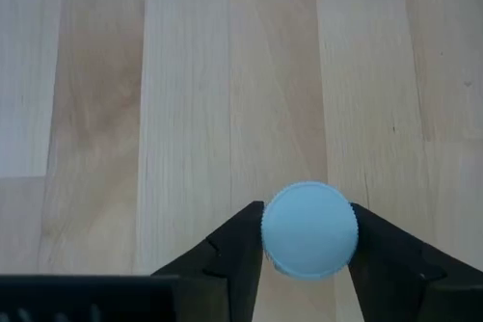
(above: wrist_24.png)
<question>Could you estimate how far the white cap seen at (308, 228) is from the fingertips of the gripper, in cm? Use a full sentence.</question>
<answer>Measured from the fingertips, the white cap seen at (308, 228) is 1.8 cm away.</answer>
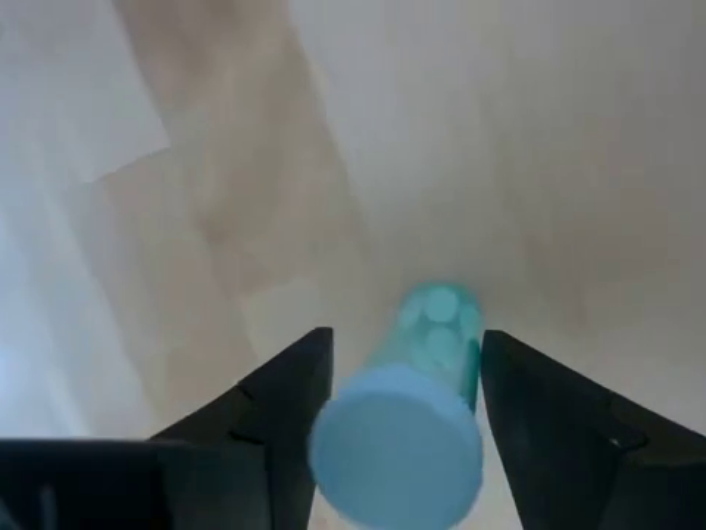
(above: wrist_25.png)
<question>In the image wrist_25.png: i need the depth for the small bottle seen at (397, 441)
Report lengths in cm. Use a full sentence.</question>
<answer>The small bottle seen at (397, 441) is at a depth of 7.3 cm.</answer>
